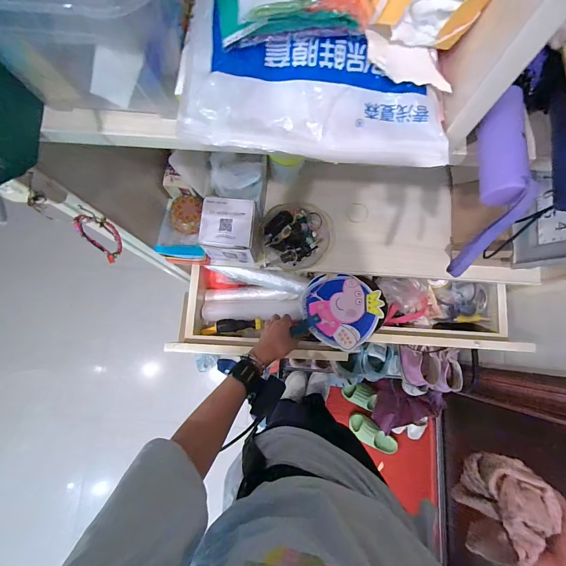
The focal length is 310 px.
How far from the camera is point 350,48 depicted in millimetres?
228

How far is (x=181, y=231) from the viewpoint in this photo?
61.1 centimetres

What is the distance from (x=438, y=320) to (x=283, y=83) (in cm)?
70.1

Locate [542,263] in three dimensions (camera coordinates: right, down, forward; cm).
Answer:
(47.2, -3.6, 56.2)

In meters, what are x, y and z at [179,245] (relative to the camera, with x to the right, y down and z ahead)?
(-0.209, -0.076, 0.622)

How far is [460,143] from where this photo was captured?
0.280 meters

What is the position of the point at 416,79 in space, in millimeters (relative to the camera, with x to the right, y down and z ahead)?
(100, -154, 233)

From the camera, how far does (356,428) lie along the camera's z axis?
1.546 metres

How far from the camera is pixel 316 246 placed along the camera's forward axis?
0.655m

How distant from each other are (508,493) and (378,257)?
0.456 metres

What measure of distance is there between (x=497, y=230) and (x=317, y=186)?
47.2cm

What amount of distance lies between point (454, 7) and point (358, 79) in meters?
0.070

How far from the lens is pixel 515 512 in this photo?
355 millimetres

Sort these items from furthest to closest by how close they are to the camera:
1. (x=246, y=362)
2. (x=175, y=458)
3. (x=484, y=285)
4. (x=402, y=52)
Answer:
(x=484, y=285), (x=246, y=362), (x=175, y=458), (x=402, y=52)

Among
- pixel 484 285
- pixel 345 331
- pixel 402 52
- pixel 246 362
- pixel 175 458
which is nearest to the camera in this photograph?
pixel 402 52

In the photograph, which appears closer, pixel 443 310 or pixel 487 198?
pixel 487 198

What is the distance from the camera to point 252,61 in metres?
0.231

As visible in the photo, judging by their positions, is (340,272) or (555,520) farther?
(340,272)

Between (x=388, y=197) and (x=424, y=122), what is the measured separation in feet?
1.463

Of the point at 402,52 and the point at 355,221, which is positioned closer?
the point at 402,52

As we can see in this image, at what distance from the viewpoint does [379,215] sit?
26.80 inches

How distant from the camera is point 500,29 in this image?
201 mm

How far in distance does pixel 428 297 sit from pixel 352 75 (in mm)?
614
